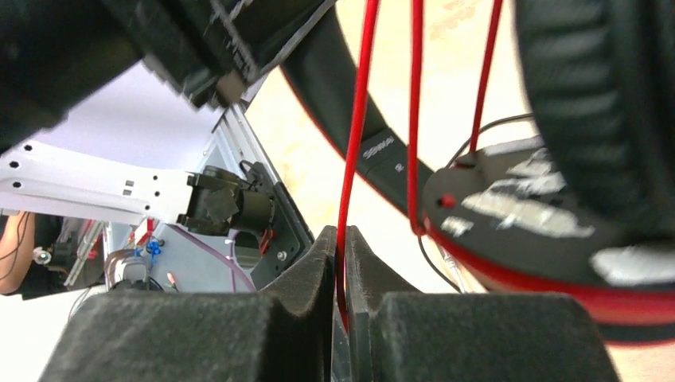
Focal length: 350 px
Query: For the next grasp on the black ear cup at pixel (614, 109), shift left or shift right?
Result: right
